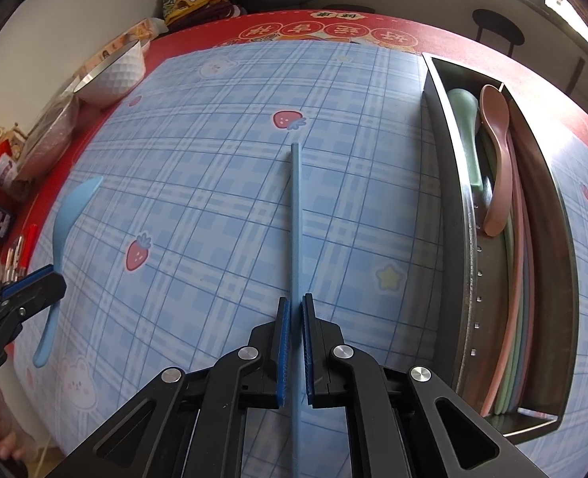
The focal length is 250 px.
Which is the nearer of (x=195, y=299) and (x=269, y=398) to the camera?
(x=269, y=398)

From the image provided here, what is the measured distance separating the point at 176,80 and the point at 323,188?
283 millimetres

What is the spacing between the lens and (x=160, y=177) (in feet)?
0.601

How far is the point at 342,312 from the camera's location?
123 millimetres

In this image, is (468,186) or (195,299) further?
(195,299)

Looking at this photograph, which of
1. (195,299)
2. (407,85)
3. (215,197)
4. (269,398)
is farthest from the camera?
(407,85)

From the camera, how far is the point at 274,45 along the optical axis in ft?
0.845

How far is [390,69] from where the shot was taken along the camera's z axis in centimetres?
20.4

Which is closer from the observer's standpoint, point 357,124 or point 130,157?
point 357,124

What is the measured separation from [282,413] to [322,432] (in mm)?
24

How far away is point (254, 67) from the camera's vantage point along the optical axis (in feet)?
0.772

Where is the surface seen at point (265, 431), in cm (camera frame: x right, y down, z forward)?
(-1.6, 10.4, 10.2)

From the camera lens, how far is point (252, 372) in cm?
7.1

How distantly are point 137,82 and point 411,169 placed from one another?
440 mm

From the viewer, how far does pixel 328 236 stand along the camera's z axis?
0.461 ft

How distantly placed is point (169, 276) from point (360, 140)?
163mm

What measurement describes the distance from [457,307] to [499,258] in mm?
70

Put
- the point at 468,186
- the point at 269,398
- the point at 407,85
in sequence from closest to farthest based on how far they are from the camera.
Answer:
1. the point at 269,398
2. the point at 468,186
3. the point at 407,85

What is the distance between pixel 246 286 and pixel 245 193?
0.207 feet

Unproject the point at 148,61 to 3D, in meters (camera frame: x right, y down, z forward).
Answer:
(-0.311, -0.384, 0.351)

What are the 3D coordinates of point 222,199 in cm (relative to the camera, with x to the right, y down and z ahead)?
(-4.9, -2.8, 16.2)

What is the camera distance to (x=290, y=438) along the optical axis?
0.099 meters

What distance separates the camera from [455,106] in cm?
14.6
